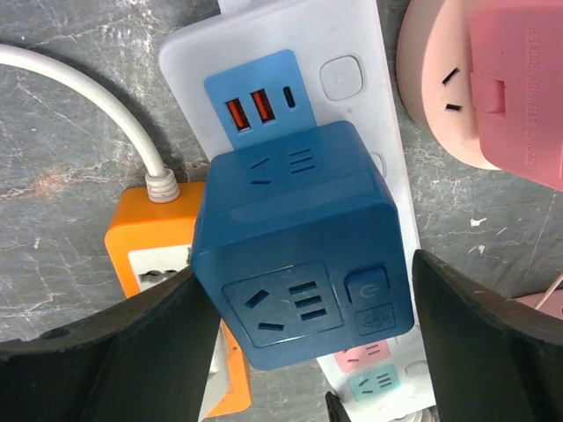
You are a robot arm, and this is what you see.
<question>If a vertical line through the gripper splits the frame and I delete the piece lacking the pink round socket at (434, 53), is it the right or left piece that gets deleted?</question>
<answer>left</answer>
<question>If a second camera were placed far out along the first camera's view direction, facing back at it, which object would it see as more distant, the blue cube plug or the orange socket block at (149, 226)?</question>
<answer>the blue cube plug</answer>
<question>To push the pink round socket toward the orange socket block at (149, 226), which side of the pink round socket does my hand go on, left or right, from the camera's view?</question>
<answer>right</answer>
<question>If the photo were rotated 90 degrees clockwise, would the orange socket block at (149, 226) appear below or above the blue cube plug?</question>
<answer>above</answer>
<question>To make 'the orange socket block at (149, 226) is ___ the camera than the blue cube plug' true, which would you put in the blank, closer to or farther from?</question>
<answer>farther from</answer>
